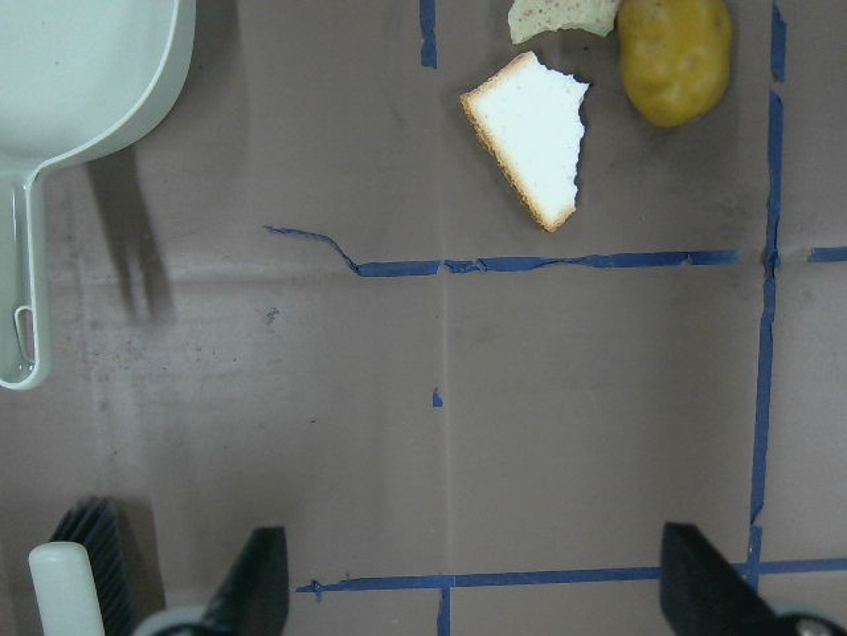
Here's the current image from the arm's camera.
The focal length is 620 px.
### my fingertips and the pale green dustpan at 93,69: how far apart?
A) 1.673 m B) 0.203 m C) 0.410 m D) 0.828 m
C

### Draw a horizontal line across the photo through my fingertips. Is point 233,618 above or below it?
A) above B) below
B

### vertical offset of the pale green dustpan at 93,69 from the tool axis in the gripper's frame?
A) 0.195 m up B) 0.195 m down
A

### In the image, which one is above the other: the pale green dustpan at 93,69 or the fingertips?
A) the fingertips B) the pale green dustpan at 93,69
B

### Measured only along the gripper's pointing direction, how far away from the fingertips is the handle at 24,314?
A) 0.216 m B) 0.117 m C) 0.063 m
A

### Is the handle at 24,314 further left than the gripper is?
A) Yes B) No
A

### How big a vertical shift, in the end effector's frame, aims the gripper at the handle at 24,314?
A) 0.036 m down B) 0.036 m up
B

